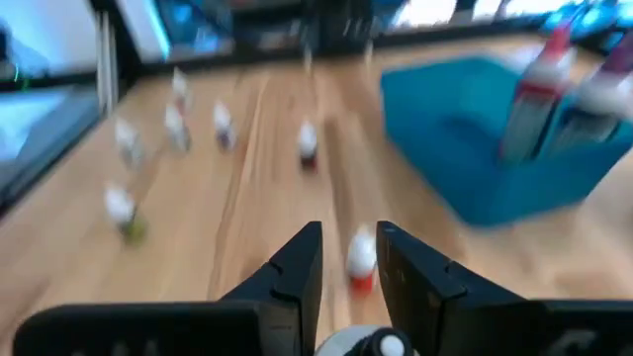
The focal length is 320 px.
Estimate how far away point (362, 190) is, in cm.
29.2
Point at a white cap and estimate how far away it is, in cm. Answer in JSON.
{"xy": [120, 203], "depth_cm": 25.1}
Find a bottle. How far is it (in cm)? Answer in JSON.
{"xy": [544, 83], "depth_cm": 24.2}
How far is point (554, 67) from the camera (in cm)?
24.2
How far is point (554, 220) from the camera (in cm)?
24.4
